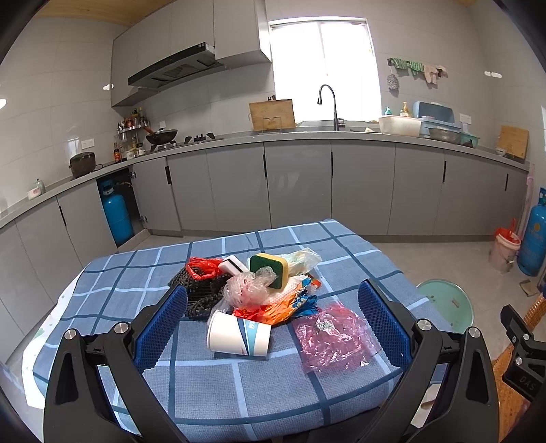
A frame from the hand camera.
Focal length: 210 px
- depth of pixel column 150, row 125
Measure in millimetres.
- About 1949mm
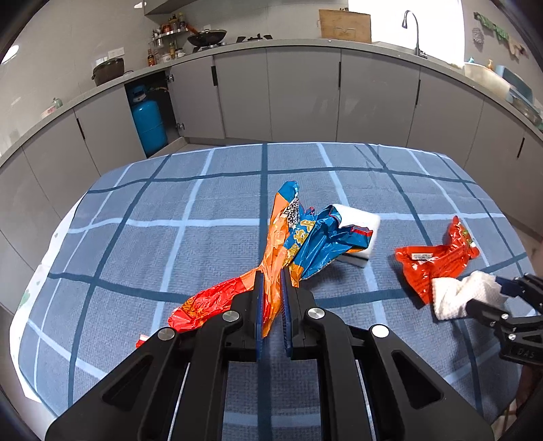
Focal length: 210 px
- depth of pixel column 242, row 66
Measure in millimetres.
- About 1018mm
